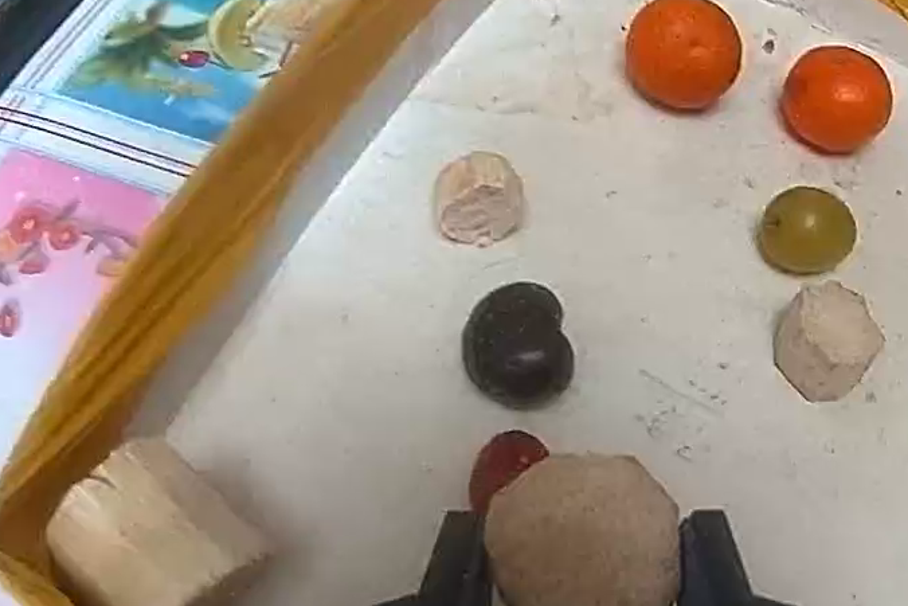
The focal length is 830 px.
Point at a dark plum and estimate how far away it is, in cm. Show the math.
Location: (516, 343)
Endpoints: (499, 287), (531, 409)
Size in the image = sqrt((531 - 499)^2 + (409 - 287)^2) = 126 px
Real size: about 2.7 cm
Depth = focal length * real size / size in the image = 830 * 2.7 / 126 = 17.8 cm
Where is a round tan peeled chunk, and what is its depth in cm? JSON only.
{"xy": [587, 581], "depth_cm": 11.1}
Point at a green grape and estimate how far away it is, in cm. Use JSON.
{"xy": [809, 229], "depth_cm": 21.1}
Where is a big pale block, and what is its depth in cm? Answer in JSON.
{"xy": [153, 560], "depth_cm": 11.5}
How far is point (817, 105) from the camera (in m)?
0.240
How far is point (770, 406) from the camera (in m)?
0.199
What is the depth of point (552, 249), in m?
0.211
